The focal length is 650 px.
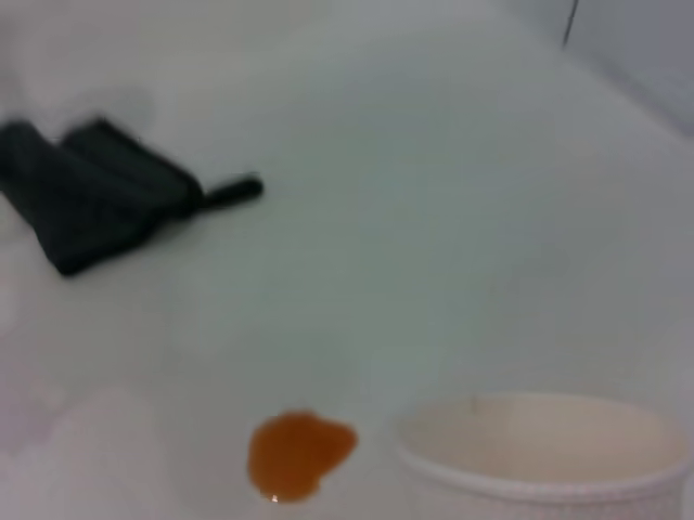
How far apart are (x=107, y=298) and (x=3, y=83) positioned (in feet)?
0.70

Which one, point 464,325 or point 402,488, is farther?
point 464,325

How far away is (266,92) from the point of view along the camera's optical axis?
0.47 meters

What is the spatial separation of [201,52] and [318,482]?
33.2 cm

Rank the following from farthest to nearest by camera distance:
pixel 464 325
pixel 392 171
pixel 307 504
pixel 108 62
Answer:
pixel 108 62 → pixel 392 171 → pixel 464 325 → pixel 307 504

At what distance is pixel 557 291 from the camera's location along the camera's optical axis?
1.195 feet

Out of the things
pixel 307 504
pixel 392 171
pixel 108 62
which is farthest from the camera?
pixel 108 62

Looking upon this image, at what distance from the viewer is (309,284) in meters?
0.37

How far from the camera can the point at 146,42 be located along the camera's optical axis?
49.7cm

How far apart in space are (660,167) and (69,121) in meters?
0.39

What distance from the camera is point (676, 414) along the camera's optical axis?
321mm

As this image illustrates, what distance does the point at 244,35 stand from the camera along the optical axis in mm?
502

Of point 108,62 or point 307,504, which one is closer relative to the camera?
point 307,504

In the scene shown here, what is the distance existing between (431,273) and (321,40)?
22.5cm

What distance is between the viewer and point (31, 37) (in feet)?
1.65

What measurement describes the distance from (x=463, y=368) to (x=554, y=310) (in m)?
0.06

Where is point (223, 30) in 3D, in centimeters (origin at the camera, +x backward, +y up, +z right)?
(-50.5, 17.7, -9.9)

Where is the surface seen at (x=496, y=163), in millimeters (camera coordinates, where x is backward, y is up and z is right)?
(-423, 64, 91)

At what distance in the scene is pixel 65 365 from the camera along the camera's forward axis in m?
0.34

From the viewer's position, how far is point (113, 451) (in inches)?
12.34

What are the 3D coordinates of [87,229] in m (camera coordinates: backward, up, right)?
(-0.376, 0.019, -0.152)

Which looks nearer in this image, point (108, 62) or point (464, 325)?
point (464, 325)

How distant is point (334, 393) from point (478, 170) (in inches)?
6.99
